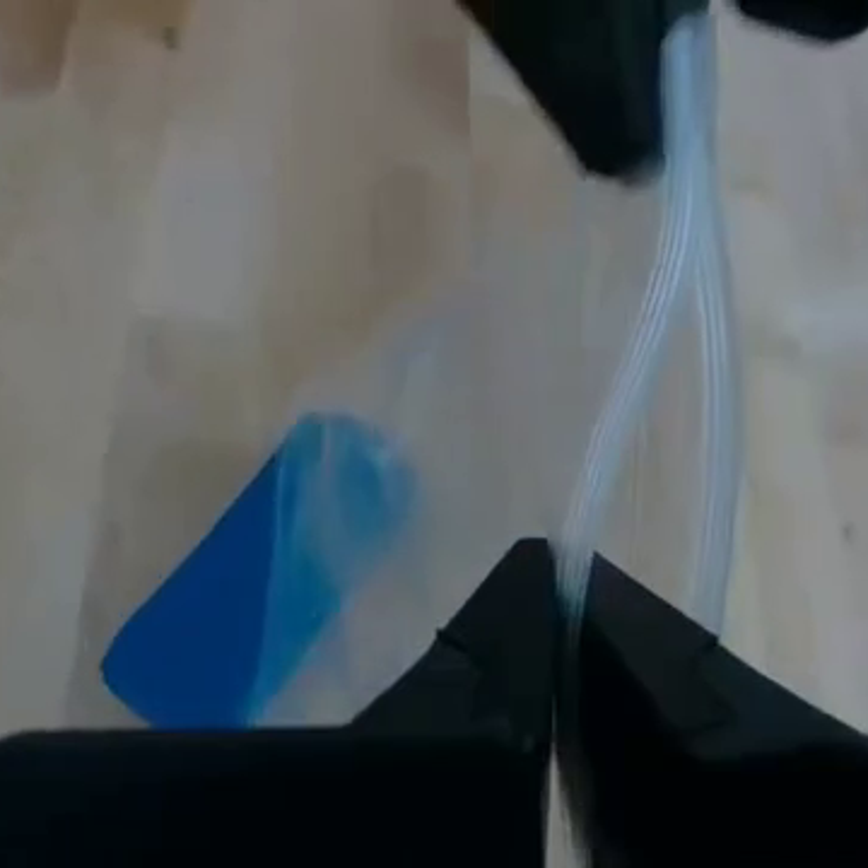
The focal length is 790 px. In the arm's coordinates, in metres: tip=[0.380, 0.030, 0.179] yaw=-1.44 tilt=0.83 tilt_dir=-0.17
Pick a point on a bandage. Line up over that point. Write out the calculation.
Bandage: pixel (259, 601)
Spot straight below the gripper: (346, 696)
Error right in the image: about -0.033 m
Error up in the image: about 0.026 m
Image right, in the arm's axes = (cos(yaw), sin(yaw)) = (cos(-1.44), sin(-1.44)) = (0.130, -0.991)
Image up, in the arm's axes = (-sin(yaw), cos(yaw)) = (0.991, 0.130)
Move = error right * image right + error up * image up = -0.033 * (0.130, -0.991) + 0.026 * (0.991, 0.130) = (0.021, 0.036) m
Goal = tip + move = (0.380, 0.030) + (0.021, 0.036) = (0.401, 0.066) m
Distance to move = sqrt(0.021^2 + 0.036^2) = 0.042 m
Lined up already (within 0.02 m)? 0.042 >= 0.02, so no
